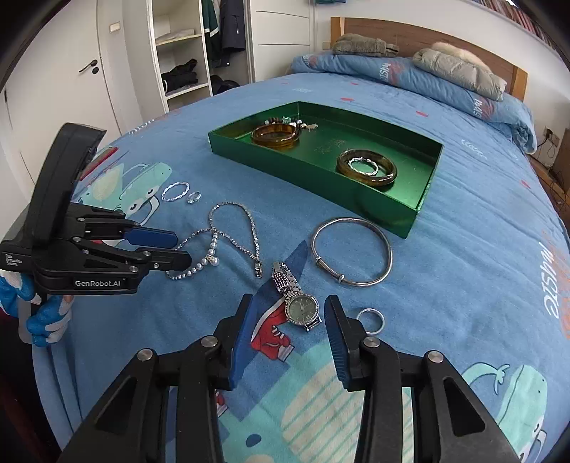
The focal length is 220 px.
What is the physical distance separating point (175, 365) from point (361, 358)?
0.071m

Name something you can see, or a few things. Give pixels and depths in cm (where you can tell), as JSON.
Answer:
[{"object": "watch", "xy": [301, 308], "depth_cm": 14.7}, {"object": "silver chain necklace", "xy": [233, 228]}, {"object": "green tray", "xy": [314, 167], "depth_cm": 20.4}, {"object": "small ring", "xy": [370, 320]}, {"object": "silver bangle", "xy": [351, 251]}]

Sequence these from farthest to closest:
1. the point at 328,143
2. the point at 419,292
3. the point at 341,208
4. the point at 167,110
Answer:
the point at 167,110, the point at 328,143, the point at 341,208, the point at 419,292

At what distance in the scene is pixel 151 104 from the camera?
3.138 feet

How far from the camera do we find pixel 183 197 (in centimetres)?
24.7

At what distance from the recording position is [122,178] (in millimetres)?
320

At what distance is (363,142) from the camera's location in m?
0.311

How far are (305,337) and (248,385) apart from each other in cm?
5.1

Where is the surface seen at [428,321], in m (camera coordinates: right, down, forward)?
(0.104, 0.059, 0.133)

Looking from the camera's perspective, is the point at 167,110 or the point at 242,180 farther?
the point at 167,110

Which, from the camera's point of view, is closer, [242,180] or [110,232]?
[110,232]

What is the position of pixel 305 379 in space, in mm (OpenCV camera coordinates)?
(10, 87, 120)

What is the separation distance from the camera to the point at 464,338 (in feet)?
0.389

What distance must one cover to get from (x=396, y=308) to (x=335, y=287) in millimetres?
49

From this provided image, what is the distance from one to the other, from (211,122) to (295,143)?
10.15 inches

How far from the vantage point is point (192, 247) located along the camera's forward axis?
0.193 m

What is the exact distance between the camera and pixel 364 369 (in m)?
0.067

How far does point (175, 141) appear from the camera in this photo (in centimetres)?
37.9
